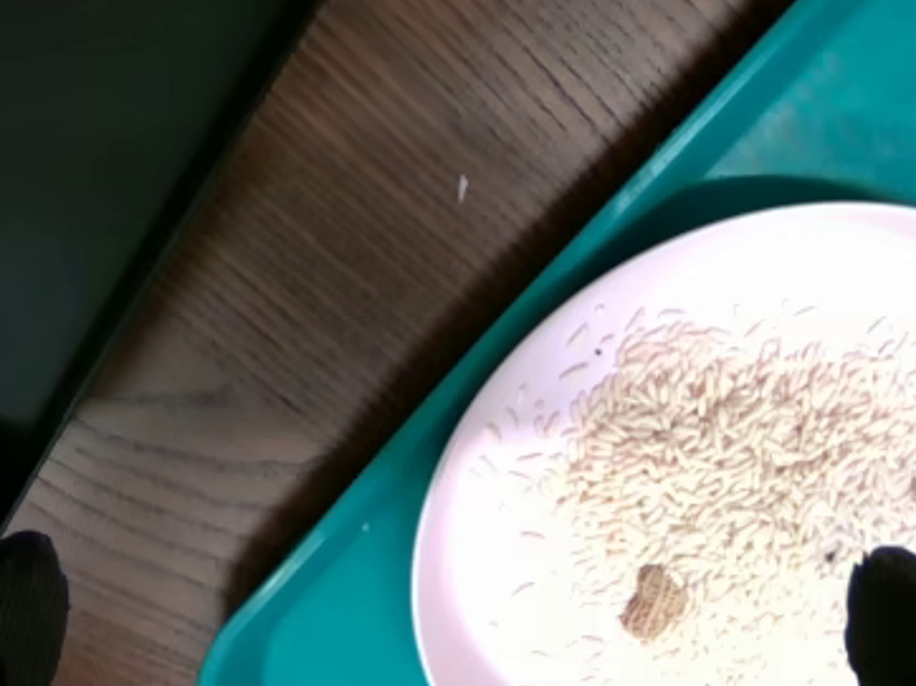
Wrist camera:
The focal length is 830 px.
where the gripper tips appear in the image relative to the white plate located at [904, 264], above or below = Below
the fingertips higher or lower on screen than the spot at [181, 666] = Higher
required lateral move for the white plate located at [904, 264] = Right
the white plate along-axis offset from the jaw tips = 0.11 m
